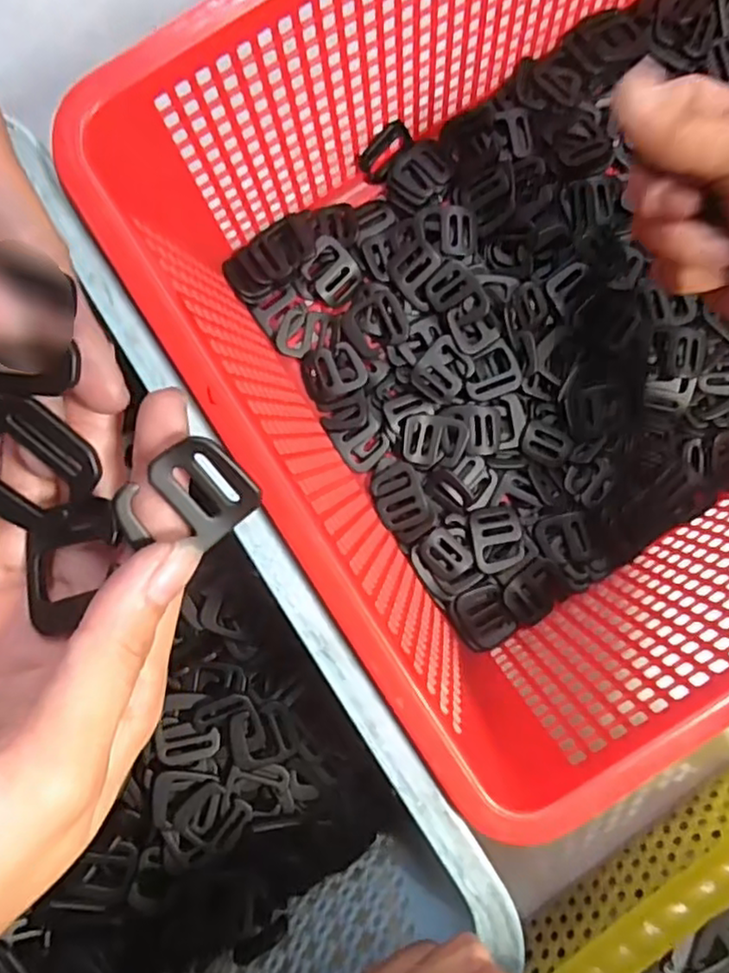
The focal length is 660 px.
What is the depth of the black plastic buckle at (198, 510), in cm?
16.0
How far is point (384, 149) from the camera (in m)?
0.329
